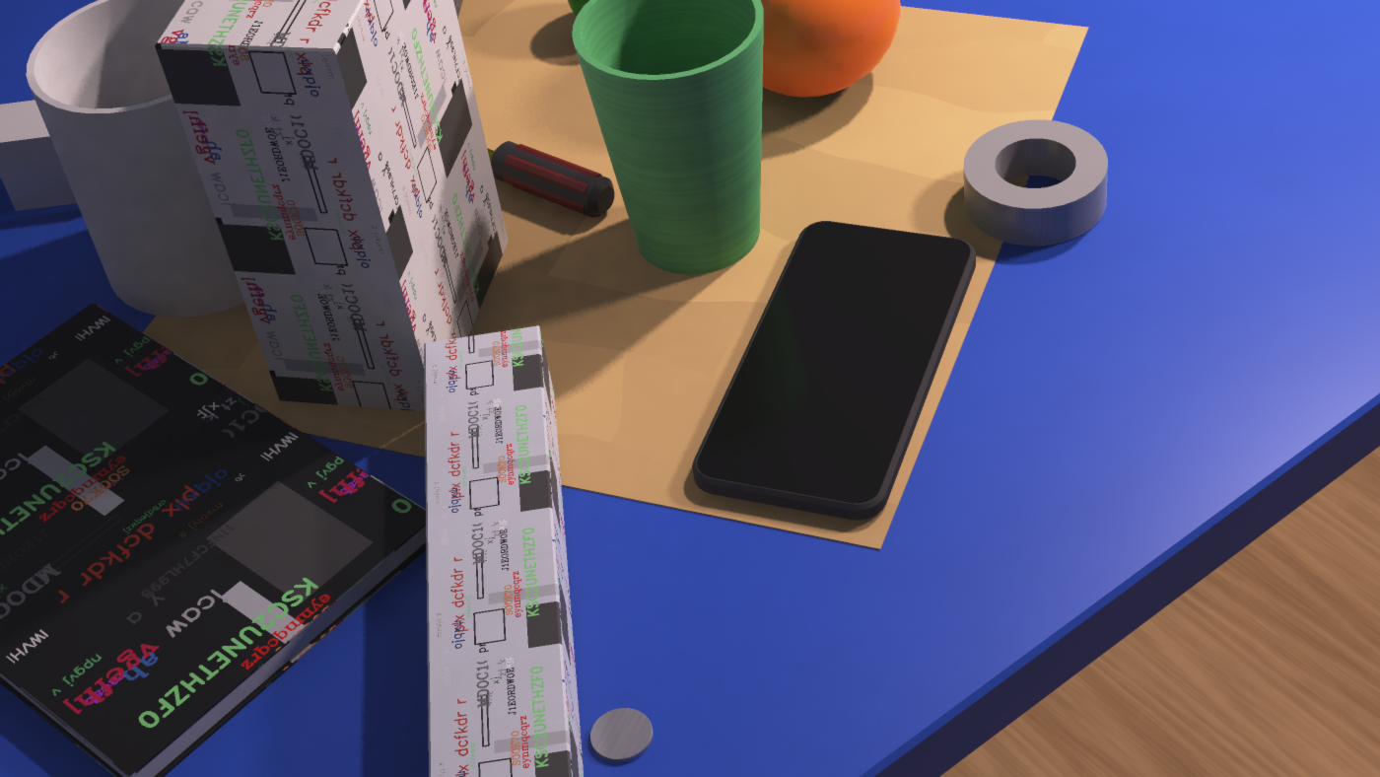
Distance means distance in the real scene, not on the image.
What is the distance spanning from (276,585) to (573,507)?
108mm

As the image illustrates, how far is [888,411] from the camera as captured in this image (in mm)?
753

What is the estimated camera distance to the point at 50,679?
0.704 m

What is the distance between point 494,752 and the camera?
2.066 ft

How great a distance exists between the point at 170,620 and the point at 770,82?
0.342 meters

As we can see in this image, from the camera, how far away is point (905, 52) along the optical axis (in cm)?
92.4

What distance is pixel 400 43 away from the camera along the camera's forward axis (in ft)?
2.397

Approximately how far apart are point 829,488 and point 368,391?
0.185 meters

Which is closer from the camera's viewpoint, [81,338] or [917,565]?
[917,565]

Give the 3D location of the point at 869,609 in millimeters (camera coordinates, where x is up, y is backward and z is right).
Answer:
(-74, -700, 60)

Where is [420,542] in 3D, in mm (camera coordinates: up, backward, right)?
(-55, -742, -96)

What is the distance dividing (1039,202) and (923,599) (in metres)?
0.189

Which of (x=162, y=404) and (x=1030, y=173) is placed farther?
(x=1030, y=173)

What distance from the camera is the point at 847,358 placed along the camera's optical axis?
776 millimetres

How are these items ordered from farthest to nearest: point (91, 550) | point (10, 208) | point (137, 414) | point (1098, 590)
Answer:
point (10, 208) → point (137, 414) → point (91, 550) → point (1098, 590)

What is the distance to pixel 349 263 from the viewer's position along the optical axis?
74.4 cm

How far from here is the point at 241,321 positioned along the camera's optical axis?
2.768ft

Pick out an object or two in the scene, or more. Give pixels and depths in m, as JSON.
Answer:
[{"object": "phone", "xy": [837, 371], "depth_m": 0.772}, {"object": "box", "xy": [341, 182], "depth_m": 0.717}]
